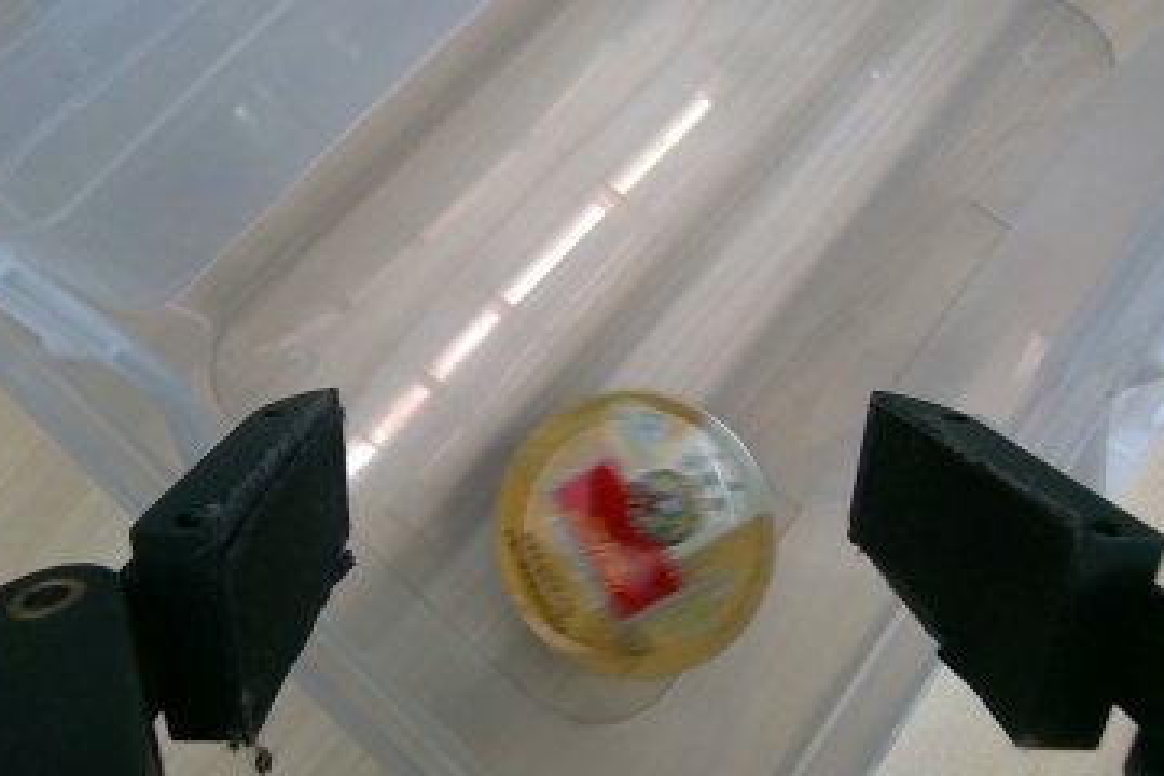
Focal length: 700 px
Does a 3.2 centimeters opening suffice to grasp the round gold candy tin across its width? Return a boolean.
False

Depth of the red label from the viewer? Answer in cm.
17.7

